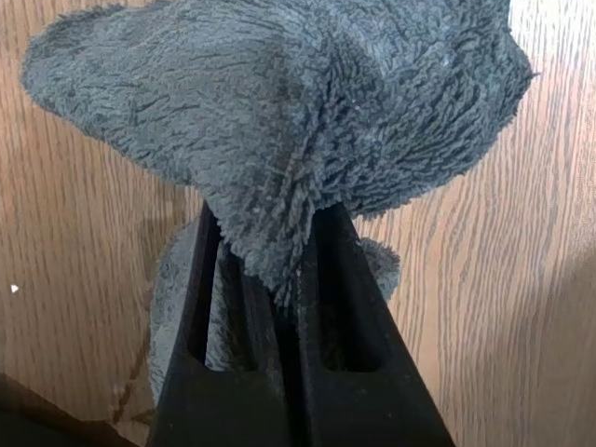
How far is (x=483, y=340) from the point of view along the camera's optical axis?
0.590 m

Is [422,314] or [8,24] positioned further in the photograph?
[422,314]

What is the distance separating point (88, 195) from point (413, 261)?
0.288 meters

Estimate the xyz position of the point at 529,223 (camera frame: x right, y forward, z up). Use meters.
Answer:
(0.197, 0.545, 0.001)

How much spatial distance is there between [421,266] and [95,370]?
1.041 ft

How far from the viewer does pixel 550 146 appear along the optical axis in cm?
51.9

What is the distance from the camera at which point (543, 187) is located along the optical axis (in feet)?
1.749

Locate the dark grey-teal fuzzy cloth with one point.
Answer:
(292, 64)

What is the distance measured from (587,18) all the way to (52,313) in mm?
506

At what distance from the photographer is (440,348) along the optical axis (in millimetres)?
591

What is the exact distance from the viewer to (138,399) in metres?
0.574

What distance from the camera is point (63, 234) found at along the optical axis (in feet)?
1.643

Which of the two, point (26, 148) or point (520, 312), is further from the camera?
point (520, 312)

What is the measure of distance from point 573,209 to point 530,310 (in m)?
0.102

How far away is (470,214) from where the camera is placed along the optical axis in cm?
53.7

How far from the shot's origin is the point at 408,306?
56.9 centimetres

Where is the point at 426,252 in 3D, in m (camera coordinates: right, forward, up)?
(0.110, 0.548, -0.026)
